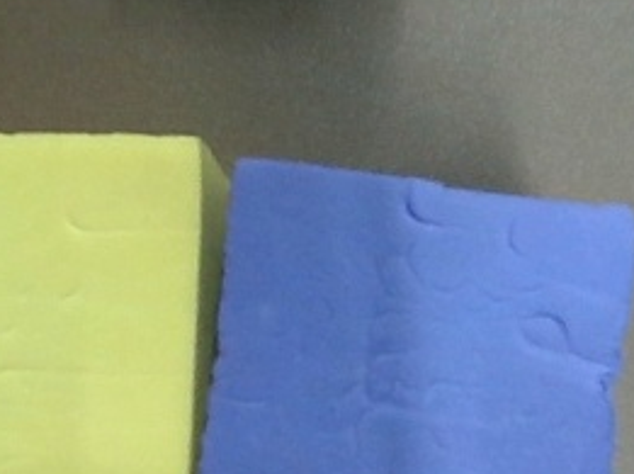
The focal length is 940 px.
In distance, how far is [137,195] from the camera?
5.32 inches

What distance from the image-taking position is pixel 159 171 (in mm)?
135

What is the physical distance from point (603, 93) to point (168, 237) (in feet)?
0.346

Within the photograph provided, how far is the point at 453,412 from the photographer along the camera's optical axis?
0.131m

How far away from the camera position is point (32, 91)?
0.200m

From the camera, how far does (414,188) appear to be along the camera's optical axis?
135 mm

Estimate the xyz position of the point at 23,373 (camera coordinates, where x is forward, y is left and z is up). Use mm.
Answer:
(132, 41, -19)

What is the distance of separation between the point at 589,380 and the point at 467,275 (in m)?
0.023

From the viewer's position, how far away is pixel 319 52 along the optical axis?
199 mm

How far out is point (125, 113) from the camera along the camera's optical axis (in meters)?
0.199

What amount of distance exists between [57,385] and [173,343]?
17 mm

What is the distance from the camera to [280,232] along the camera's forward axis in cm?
13.5

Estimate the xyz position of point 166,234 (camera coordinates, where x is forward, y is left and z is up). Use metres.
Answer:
(0.134, 0.021, 0.000)

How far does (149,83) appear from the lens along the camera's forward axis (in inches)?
7.84

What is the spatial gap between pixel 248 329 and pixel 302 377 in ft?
0.034

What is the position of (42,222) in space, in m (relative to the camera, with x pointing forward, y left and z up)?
(0.135, 0.039, 0.002)
